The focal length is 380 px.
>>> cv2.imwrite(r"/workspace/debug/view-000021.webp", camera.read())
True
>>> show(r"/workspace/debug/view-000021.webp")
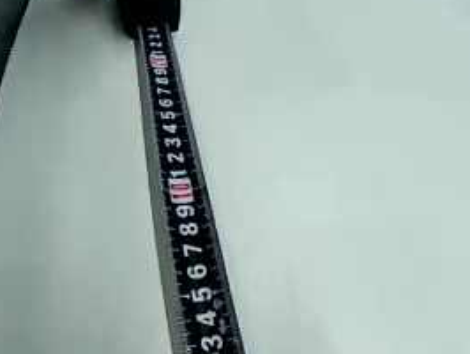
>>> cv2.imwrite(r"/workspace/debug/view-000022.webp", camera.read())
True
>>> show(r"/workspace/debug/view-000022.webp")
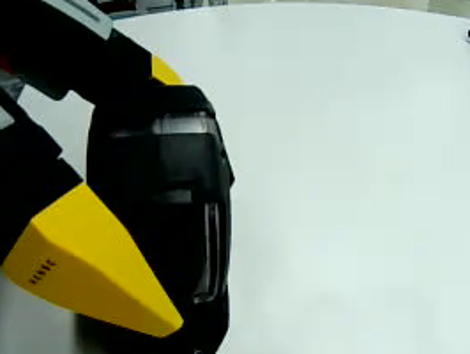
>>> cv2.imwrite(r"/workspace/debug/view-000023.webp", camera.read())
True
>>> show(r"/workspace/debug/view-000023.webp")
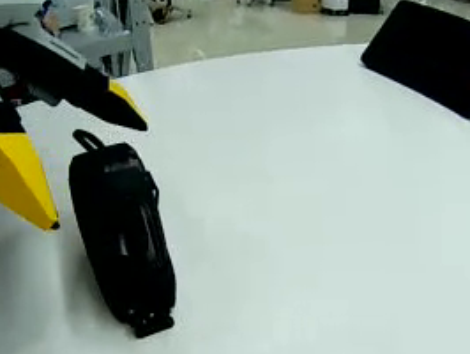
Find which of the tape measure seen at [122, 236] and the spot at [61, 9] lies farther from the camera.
spot at [61, 9]
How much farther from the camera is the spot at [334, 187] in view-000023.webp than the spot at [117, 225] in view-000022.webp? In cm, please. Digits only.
22.2
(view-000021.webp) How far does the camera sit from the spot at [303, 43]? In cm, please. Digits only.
25.3
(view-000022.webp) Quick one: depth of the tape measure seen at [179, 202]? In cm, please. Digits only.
10.3
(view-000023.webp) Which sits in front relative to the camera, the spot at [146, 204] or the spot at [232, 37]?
spot at [146, 204]
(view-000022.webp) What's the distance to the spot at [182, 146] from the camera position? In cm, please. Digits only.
11.0
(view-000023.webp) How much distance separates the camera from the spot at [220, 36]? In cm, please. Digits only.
342.3
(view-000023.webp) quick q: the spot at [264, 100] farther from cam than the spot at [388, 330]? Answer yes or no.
Yes
